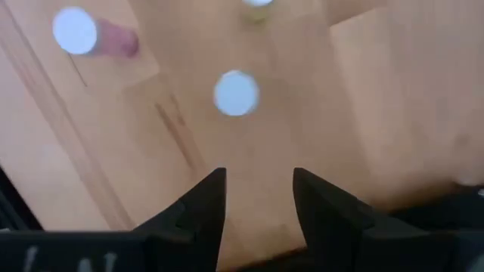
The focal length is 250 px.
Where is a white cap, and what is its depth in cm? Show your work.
Position in the image: (74, 29)
Endpoints: (53, 30), (97, 30)
Apparent span = 97 - 53 = 44 px
Physical span ~ 2.5 cm
Depth = focal length * physical span / apparent span = 250 * 2.5 / 44 = 14.2 cm
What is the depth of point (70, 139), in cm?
22.3
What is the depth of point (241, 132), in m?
0.22
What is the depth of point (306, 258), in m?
0.24
